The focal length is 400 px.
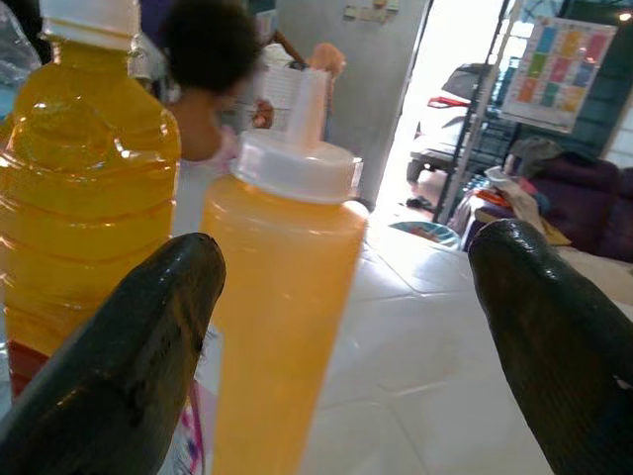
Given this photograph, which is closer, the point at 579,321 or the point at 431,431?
the point at 579,321

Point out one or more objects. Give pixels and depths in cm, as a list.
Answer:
- yellow bottle (281,316): 12.5 cm

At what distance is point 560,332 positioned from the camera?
0.216ft

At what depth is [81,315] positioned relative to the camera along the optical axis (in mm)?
151

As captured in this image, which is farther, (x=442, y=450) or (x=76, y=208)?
(x=442, y=450)

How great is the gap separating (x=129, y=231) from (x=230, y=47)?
2.673 ft

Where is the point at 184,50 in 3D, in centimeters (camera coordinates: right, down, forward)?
(-27.7, -38.1, 83.8)

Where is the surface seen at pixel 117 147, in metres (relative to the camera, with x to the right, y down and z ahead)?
(-0.067, -0.028, 0.134)

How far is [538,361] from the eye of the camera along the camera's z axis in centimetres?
7.2

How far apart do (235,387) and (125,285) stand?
0.08 m

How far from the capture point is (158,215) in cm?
15.4

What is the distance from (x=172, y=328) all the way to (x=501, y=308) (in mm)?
65

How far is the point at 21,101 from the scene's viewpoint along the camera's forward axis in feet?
0.43

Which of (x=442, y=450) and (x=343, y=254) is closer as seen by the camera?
(x=343, y=254)

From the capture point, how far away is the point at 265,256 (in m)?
0.12

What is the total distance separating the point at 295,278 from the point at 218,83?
0.84 meters

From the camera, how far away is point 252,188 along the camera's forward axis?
0.12 meters

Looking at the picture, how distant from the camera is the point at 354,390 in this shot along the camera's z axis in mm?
269
